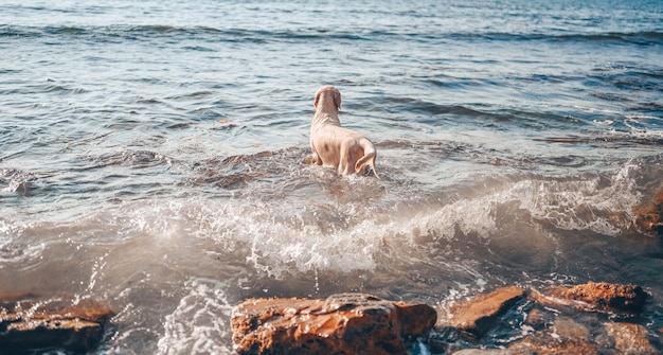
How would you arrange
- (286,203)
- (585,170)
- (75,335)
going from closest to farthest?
(75,335) < (286,203) < (585,170)

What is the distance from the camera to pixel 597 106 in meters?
12.6

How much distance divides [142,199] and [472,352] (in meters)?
4.19

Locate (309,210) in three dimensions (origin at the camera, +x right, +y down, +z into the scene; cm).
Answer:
(-24, 36, 644)

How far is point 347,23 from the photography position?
93.5 feet

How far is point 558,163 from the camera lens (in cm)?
840

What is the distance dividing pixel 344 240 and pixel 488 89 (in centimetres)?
977

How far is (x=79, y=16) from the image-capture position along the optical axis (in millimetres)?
24359

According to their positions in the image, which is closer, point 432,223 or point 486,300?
point 486,300

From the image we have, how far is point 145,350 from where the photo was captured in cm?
400

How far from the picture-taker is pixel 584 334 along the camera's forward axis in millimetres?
4227

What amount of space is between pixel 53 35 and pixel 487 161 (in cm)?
1661

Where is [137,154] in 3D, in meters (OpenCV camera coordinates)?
(-2.79, -0.33, 8.36)

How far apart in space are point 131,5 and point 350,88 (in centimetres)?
2083

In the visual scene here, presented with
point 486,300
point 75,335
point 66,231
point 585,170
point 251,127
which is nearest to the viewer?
point 75,335

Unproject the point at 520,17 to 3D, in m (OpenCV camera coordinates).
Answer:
(12.36, -10.46, 38.12)

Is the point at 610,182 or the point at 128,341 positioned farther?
the point at 610,182

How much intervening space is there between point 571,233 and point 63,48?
16221mm

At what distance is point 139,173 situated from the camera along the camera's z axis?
757 centimetres

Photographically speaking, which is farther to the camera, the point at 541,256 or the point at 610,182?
the point at 610,182

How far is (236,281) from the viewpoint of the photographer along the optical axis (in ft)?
16.1

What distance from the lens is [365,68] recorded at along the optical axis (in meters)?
16.9

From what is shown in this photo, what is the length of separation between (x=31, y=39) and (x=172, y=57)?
5083mm
